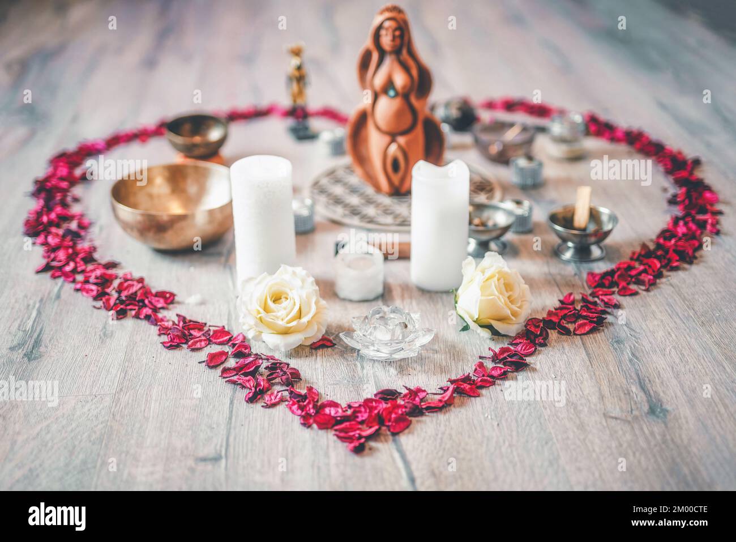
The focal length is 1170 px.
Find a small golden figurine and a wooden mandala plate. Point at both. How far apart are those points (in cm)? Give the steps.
Small golden figurine: pixel (298, 93), depth ≈ 152.9 cm
Wooden mandala plate: pixel (375, 205), depth ≈ 134.5 cm
Offset across the image ≈ 18.4 cm
Depth offset = 152.9 - 134.5 = 18.4 cm
Distance = √(offset across the image² + depth offset²) = √(18.4² + 18.4²) = 26.0 cm
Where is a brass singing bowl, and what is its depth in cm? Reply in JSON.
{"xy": [175, 205], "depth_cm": 129.8}
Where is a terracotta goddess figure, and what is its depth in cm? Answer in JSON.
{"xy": [393, 107], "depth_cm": 128.3}
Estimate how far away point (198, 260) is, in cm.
124.0
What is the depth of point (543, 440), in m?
0.987
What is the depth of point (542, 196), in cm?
137.5
